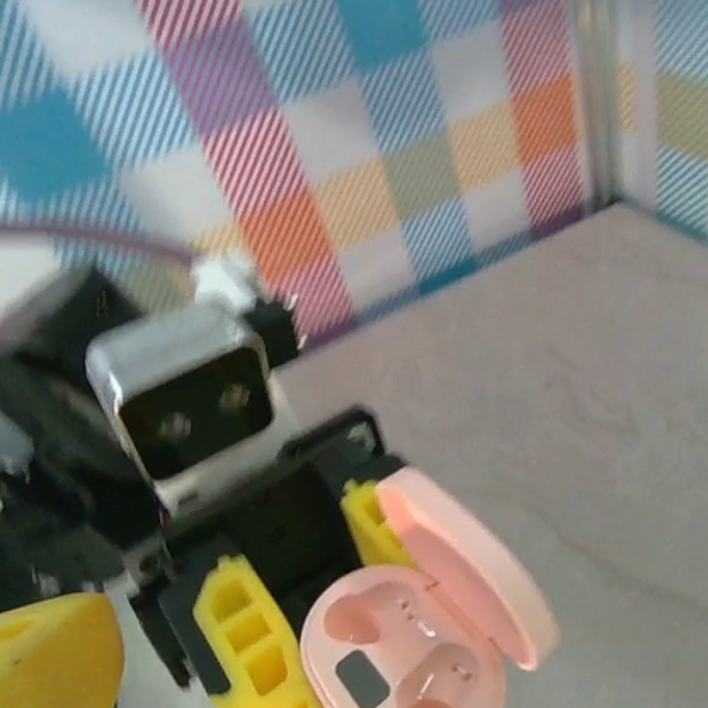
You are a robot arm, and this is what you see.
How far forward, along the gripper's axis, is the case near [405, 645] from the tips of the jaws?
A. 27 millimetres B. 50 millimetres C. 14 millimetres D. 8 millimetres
B.
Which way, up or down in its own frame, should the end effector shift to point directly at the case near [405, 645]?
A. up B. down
B.
